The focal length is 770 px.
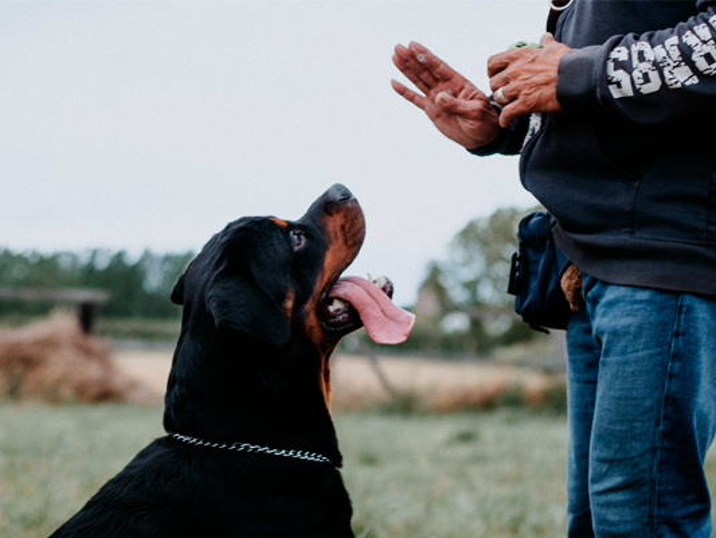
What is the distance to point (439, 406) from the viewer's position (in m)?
10.3

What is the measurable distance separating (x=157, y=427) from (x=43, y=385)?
3.11 m

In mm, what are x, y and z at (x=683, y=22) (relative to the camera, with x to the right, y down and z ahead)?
(690, -525, 1658)

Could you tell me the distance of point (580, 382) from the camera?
195 cm

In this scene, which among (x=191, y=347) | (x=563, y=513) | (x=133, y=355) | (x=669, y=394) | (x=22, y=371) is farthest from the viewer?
(x=133, y=355)

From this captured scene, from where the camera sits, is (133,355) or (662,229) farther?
(133,355)

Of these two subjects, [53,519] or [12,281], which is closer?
[53,519]

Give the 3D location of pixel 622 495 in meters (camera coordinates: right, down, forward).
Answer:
(0.53, 0.45, 1.56)

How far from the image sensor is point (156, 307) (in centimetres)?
1466

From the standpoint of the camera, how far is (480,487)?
15.1ft

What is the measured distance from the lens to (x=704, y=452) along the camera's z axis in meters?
1.61

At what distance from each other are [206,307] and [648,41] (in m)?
1.30

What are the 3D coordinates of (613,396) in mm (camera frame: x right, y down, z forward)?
(516, 258, 1575)

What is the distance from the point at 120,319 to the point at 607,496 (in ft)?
45.9

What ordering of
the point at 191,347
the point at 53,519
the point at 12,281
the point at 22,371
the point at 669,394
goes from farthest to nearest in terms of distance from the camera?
1. the point at 12,281
2. the point at 22,371
3. the point at 53,519
4. the point at 191,347
5. the point at 669,394

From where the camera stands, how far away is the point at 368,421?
28.7ft

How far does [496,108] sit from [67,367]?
8.81 metres

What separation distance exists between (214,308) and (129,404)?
842 cm

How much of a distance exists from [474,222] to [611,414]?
577 inches

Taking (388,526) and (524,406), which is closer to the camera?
(388,526)

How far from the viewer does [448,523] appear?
3.52 metres

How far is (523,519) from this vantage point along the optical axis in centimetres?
373

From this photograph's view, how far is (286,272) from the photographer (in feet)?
7.55
